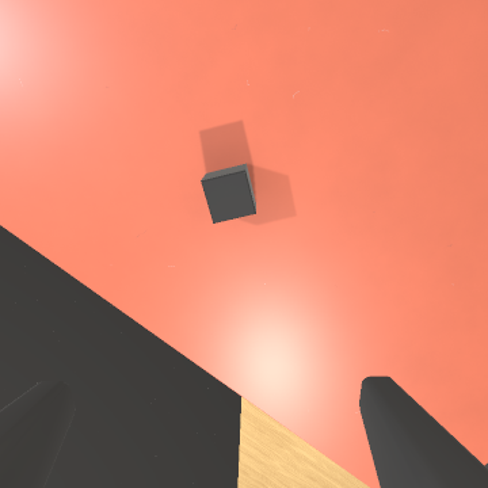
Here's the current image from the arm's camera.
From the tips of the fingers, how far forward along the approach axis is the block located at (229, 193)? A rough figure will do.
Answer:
I'd say 0.20 m.
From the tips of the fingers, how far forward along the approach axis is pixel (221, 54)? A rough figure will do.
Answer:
I'd say 0.24 m.
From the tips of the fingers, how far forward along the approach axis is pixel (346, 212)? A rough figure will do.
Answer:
I'd say 0.24 m.
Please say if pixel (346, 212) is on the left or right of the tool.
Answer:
Right, that's it.
